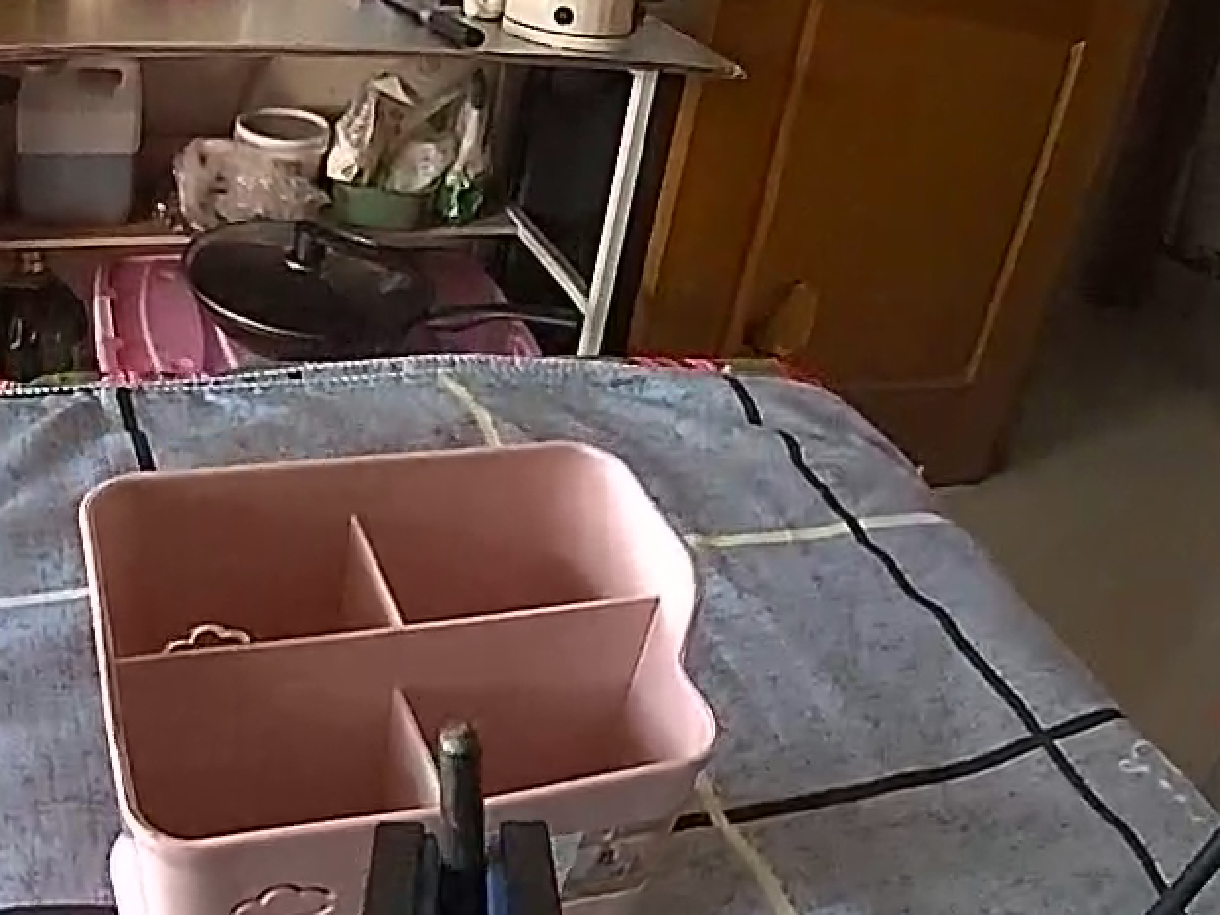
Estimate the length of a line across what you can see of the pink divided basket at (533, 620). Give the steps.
Real span: about 15.2 cm
Edges: (116, 778), (714, 724)
Span in the image = sqrt((714 - 116)^2 + (778 - 724)^2) = 600 px
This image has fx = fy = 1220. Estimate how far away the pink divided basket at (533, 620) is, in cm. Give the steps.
Depth = focal length * real span / span in the image = 1220 * 15.2 / 600 = 30.9 cm
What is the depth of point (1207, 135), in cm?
284.6
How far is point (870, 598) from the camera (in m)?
0.536
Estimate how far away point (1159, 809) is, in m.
0.440
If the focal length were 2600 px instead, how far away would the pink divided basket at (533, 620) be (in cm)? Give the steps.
Depth = focal length * real span / span in the image = 2600 * 15.2 / 600 = 65.9 cm
